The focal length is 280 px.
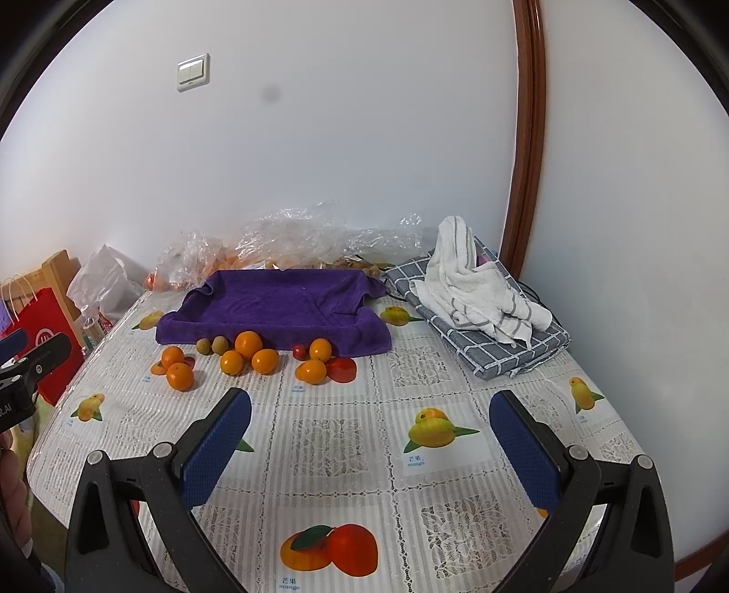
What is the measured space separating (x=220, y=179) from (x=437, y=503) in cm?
72.4

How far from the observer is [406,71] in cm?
44.8

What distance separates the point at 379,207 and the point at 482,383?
0.455m

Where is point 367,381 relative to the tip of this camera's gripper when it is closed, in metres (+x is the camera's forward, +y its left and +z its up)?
(0.226, 0.005, -0.055)

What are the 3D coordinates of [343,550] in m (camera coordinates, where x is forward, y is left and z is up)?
(0.171, 0.023, -0.202)

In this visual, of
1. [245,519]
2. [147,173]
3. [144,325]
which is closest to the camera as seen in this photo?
[245,519]

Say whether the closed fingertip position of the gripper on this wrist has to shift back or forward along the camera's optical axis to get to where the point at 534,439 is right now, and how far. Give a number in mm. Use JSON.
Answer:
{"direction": "back", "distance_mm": 58}

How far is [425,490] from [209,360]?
0.342 metres

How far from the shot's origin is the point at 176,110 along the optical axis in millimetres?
422

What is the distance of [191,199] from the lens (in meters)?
0.558

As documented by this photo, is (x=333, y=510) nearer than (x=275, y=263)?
Yes

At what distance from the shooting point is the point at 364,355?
0.396 m

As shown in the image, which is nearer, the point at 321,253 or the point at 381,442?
the point at 381,442

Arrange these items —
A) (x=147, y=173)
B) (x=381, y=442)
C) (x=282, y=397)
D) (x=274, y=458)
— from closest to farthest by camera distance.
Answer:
1. (x=274, y=458)
2. (x=381, y=442)
3. (x=282, y=397)
4. (x=147, y=173)

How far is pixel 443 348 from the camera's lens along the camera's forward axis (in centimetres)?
41.4

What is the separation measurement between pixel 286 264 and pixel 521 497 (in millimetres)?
572

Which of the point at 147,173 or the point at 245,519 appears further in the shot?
the point at 147,173

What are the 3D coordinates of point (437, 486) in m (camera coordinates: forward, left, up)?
(0.227, -0.064, -0.169)

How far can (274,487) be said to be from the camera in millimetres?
219

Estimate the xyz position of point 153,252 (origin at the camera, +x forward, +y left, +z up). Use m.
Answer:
(0.616, 0.625, 0.166)

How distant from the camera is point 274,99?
45.9cm

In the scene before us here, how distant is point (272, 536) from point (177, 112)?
0.814 meters

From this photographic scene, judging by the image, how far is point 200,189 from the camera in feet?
1.804

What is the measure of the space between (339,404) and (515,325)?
0.931 ft

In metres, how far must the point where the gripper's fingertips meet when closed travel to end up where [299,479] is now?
0.178

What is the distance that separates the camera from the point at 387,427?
0.295 m

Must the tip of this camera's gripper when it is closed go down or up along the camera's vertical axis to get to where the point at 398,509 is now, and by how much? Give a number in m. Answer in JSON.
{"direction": "down", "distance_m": 0.145}
